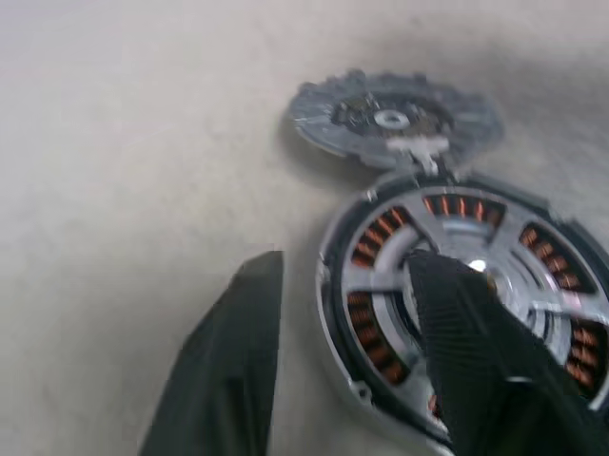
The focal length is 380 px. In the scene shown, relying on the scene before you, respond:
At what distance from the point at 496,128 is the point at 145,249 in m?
0.155

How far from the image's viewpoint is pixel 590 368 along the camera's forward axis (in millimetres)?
107

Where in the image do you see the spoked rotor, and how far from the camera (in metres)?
(515, 293), 0.116 metres

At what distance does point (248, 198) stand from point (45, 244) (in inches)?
3.27

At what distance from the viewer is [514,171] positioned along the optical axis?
0.561 ft

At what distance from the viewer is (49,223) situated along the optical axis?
0.153 meters

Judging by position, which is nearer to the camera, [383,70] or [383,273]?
[383,273]

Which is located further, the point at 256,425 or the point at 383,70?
the point at 383,70

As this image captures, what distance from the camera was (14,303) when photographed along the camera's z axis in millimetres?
133

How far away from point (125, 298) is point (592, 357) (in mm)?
152

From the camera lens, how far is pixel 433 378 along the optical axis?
82mm

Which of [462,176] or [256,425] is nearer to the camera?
[256,425]

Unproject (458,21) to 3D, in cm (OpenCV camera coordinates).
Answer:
(10.6, -14.5, 25.5)

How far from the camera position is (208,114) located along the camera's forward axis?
0.641 feet

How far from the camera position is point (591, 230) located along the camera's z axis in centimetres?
14.7

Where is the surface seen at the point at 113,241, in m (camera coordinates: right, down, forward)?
(-0.076, 0.004, 0.148)

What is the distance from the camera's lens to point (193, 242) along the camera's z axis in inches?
5.81

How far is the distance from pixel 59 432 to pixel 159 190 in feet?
0.313
